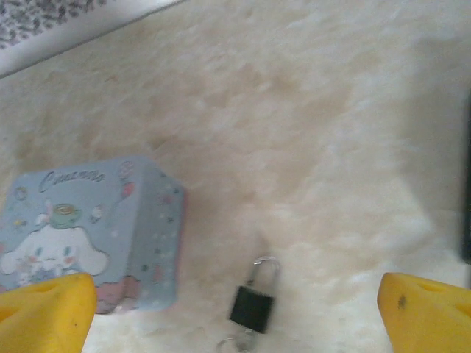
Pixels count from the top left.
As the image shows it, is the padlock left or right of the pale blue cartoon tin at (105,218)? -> right
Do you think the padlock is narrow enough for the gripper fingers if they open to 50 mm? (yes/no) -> yes
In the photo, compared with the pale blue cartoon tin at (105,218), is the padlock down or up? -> down
